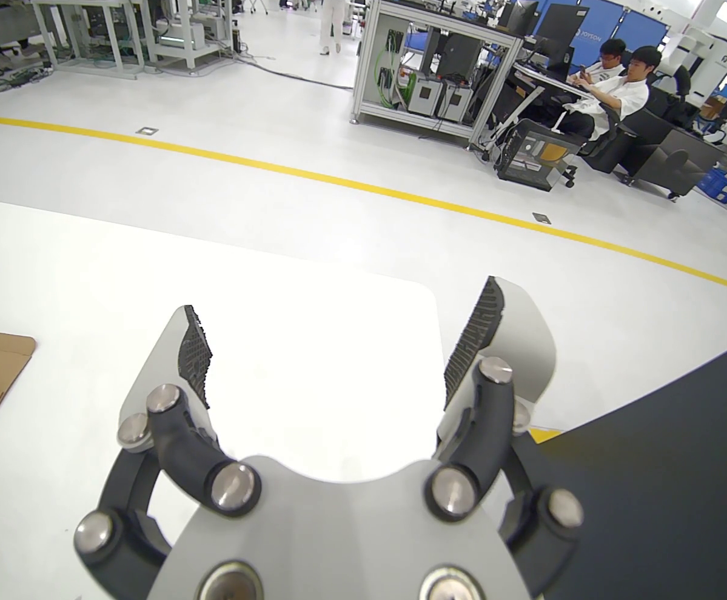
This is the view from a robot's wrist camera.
Comparing the surface at (x=251, y=124) with the surface at (x=370, y=123), the nearer to the camera is the surface at (x=251, y=124).
Comparing the surface at (x=279, y=246) with the surface at (x=184, y=113), the nearer to the camera is the surface at (x=279, y=246).
Comparing the surface at (x=506, y=83) with the surface at (x=561, y=230), the nearer to the camera is the surface at (x=561, y=230).
Relative to the camera, the surface at (x=647, y=90) sits at a depth of 2.15 metres.
